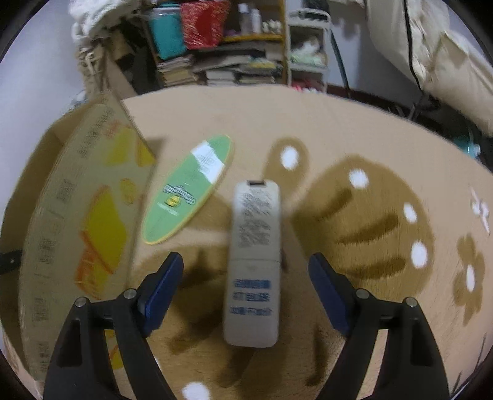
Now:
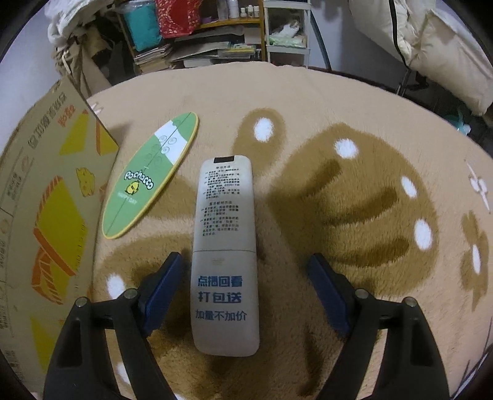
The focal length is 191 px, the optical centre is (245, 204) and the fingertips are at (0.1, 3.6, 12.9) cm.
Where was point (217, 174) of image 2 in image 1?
[251, 196]
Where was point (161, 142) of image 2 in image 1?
[199, 161]
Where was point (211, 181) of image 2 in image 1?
[246, 202]
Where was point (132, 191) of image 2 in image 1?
[172, 204]
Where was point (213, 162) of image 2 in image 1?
[247, 185]
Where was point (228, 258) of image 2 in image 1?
[259, 265]
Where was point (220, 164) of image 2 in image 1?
[254, 188]
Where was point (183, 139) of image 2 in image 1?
[220, 161]
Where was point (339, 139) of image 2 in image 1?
[353, 169]
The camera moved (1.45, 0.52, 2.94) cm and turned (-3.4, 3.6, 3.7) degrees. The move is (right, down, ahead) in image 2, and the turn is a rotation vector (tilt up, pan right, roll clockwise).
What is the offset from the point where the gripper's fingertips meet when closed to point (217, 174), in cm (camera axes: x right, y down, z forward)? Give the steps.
Match in image 1: (251, 196)
Lens distortion: small
With the camera's turn undone = (251, 196) rotated by (3.4, -3.6, -3.7) degrees = (238, 185)
Disparity in x = 238 − 217 = 21 px
Pixels from centre = 238 − 245 = -7 px
Depth = (focal length × move right − pixels from centre × move ahead) / disparity = (191 × 1.45 − (-7) × 2.94) / 21 = (276.95 − (-20.58)) / 21 = 297.53 / 21 = 14.2 cm
Right of the camera = (x − centre x) × depth / focal length = (217 − 245) × 14.2 / 191 = -2.1 cm
Down from the camera = (y − centre y) × depth / focal length = (174 − 204) × 14.2 / 191 = -2.2 cm
Offset = (right, down, depth) − fingertips = (-2.1, -2.2, 14.2) − (0.1, 3.6, 12.9) = (-2.2, -5.8, 1.3) cm
Between the fingers? no
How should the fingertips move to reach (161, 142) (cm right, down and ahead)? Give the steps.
Match in image 1: (199, 161)
Lens distortion: too large to triangulate
Estimated depth ≈ 16.4 cm
Right of the camera ≈ -8.1 cm
Down from the camera ≈ -6.1 cm
Offset = (right, down, depth) − fingertips = (-8.1, -6.1, 16.4) − (0.1, 3.6, 12.9) = (-8.2, -9.7, 3.5) cm
Between the fingers? no
